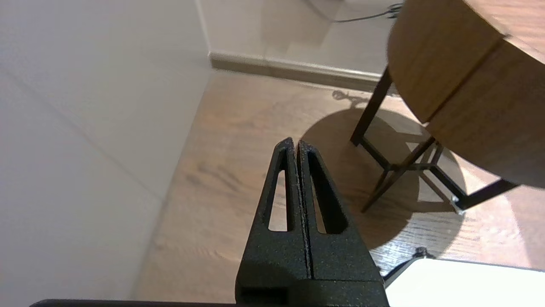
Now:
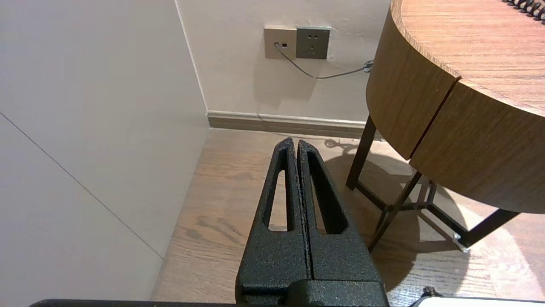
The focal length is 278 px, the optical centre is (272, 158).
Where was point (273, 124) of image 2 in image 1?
[280, 70]
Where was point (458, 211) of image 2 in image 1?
[460, 174]
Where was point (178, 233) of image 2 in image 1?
[178, 178]
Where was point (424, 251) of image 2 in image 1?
[420, 211]
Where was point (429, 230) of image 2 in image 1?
[429, 190]
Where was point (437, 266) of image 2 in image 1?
[431, 226]
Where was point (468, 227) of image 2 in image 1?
[468, 191]
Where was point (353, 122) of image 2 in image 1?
[366, 74]
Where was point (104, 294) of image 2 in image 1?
[106, 234]
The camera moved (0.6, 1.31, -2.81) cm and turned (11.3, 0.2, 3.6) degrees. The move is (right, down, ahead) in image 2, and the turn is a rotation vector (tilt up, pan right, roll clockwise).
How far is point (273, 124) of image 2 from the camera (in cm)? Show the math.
Same point in image 1: (280, 70)
Lens distortion: small
With the camera's turn undone = (280, 70) rotated by (-11.3, -0.2, -3.6) degrees = (275, 127)
Parallax in y = 127 - 124 = 3 px, too small to triangulate
Estimated depth ≈ 99.4 cm
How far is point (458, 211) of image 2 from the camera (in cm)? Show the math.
Same point in image 1: (460, 174)
Lens distortion: small
With the camera's turn undone = (460, 174) rotated by (-11.3, -0.2, -3.6) degrees = (466, 218)
Parallax in x = 466 - 458 = 8 px, too small to triangulate
Estimated depth ≈ 83.3 cm
